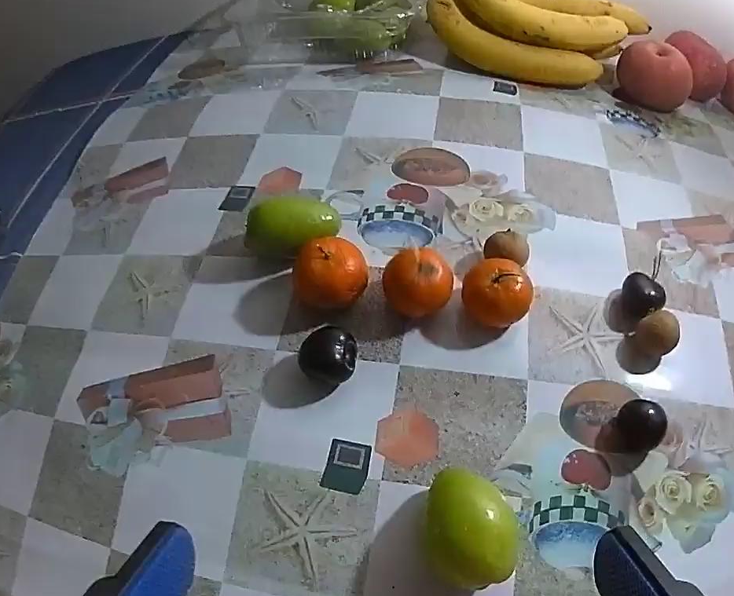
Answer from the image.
What depth would a depth sensor at the camera report for the spot at pixel (449, 186) (mm)? Reply in plain English. Answer: 320 mm, roughly.
What is the direct line distance between the spot at pixel (280, 541) and the spot at pixel (449, 186) (mm)? Reply in plain English. Answer: Just about 243 mm.
So is the spot at pixel (280, 541) further from the camera than 100 mm, would you say? Answer: Yes.
How much more distant than the spot at pixel (53, 287) is the spot at pixel (548, 27) (mm)? Reply in plain English. Answer: 55 mm behind.
How far back is the spot at pixel (323, 9) relative to the spot at pixel (376, 524), as seen by the camera (mm)? Reply in plain English. Answer: 263 mm more distance.
